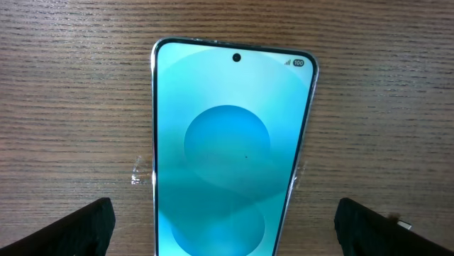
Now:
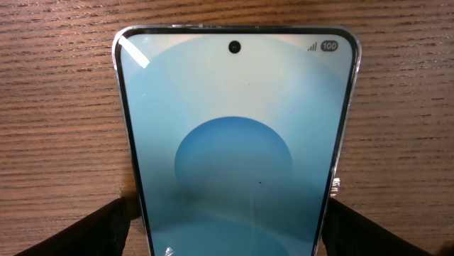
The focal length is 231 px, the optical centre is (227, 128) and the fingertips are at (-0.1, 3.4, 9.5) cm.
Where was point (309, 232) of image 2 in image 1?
[280, 201]
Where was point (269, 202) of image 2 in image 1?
[251, 173]
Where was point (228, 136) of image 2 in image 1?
[226, 120]
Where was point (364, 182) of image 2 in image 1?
[322, 165]
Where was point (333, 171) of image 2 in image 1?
[299, 153]
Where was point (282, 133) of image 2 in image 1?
[264, 120]
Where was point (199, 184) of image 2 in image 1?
[201, 155]
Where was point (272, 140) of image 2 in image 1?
[257, 125]
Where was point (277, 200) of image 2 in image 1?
[257, 173]
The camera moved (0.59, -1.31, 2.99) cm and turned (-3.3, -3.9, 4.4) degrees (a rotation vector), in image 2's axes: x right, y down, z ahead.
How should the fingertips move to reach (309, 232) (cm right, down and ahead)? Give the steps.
In image 1: (280, 201)
Lens distortion: small
Without the rotation = (280, 201) rotated by (3.3, 3.9, -4.4) degrees = (301, 183)
Parallax in y = 183 - 232 = -49 px
Pixels from centre = 183 - 128 = 55 px
Depth = (focal length × move down - pixels from centre × move ahead) / parallax = (231 × (-1.31) - 55 × 2.99) / (-49) = (-302.61 - 164.45) / (-49) = -467.06 / (-49) = 9.5 cm
Right of the camera = (x - centre x) × depth / focal length = (309 - 227) × 9.5 / 231 = 3.4 cm
Down from the camera = (y - centre y) × depth / focal length = (232 - 128) × 9.5 / 231 = 4.3 cm
From the fingertips = (right, down, depth) - fingertips = (3.4, 4.3, 9.5) - (-0.1, 3.4, 9.5) = (3.5, 0.9, 0.0) cm
Would closing now pinch that exact spot? maybe
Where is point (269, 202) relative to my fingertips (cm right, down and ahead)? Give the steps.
In image 1: (251, 173)
Lens distortion: small
Without the rotation = (251, 173) rotated by (3.3, 3.9, -4.4) degrees = (270, 157)
Parallax in y = 157 - 202 = -45 px
Pixels from centre = 157 - 128 = 29 px
Depth = (focal length × move down - pixels from centre × move ahead) / parallax = (231 × (-1.31) - 29 × 2.99) / (-45) = (-302.61 - 86.71) / (-45) = -389.32 / (-45) = 8.7 cm
Right of the camera = (x - centre x) × depth / focal length = (269 - 227) × 8.7 / 231 = 1.6 cm
Down from the camera = (y - centre y) × depth / focal length = (202 - 128) × 8.7 / 231 = 2.8 cm
From the fingertips = (right, down, depth) - fingertips = (1.6, 2.8, 8.7) - (-0.1, 3.4, 9.5) = (1.7, -0.6, -0.8) cm
Would closing now pinch that exact spot? yes
